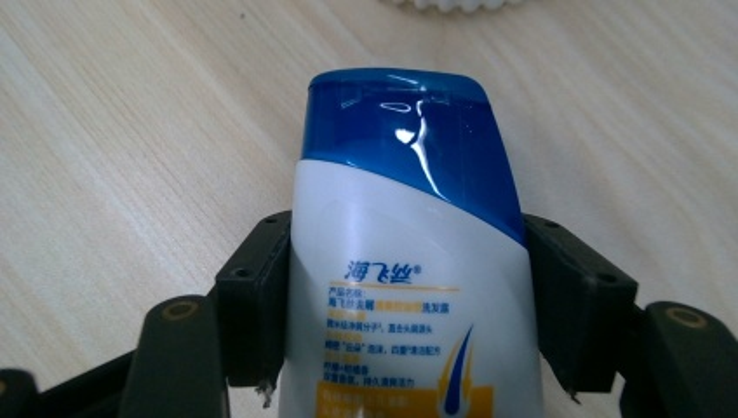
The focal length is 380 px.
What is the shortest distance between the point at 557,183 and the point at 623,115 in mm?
31

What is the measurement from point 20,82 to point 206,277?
3.39 inches

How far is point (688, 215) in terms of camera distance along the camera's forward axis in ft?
0.370

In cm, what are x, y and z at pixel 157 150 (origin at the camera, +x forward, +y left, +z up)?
(11.5, 6.5, 1.8)

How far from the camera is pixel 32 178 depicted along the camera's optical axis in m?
0.114

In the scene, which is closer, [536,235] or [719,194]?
[536,235]

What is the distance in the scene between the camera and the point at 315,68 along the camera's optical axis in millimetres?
118

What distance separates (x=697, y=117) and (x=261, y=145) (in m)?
0.135

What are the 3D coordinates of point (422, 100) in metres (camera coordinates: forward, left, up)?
(0.073, -0.010, 0.021)

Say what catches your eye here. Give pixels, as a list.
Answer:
- bottle (409, 288)

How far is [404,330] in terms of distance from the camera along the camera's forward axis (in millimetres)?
67

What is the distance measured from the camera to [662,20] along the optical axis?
12.0cm

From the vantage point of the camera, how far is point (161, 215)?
11.3 cm

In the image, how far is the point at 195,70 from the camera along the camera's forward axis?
0.118 metres

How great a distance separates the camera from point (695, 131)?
0.380 feet

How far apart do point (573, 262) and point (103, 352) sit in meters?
0.124

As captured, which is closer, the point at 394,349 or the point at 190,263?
the point at 394,349
